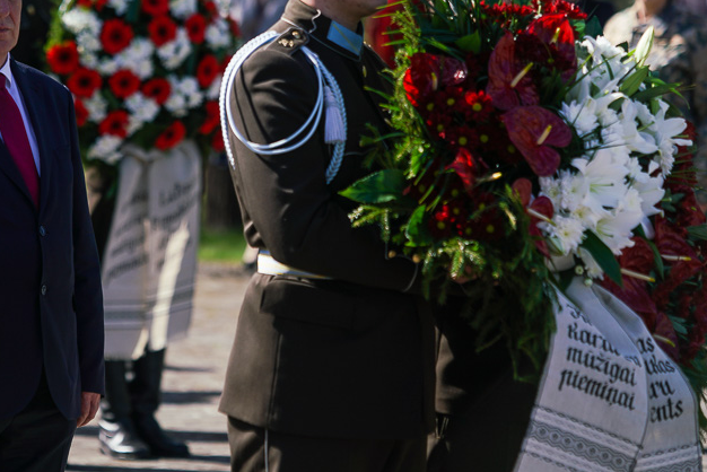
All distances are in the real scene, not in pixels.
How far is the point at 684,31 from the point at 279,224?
8892 mm

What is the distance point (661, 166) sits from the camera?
7.96 metres

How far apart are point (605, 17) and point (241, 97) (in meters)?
11.7

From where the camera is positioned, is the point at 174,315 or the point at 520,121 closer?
the point at 520,121

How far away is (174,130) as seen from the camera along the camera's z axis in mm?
13710

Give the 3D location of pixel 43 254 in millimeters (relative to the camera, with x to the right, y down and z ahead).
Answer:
(-775, 47, 7448)

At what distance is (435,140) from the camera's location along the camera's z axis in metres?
7.18

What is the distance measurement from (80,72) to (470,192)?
6.66m

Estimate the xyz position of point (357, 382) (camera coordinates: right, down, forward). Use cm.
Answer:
(1, 36, 736)

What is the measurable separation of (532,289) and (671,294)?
4.26 feet

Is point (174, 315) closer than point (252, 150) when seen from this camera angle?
No

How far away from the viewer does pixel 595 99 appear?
298 inches

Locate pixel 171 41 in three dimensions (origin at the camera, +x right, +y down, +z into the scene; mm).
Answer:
(-841, -898, 13742)

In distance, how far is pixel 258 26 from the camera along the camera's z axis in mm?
24446

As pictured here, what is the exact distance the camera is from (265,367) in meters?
7.45

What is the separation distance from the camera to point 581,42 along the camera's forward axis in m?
8.04

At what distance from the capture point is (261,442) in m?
7.47

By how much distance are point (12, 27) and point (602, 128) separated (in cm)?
151

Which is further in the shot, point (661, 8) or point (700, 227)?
point (661, 8)

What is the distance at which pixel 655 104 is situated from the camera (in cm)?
802

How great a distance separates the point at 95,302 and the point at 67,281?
403 millimetres
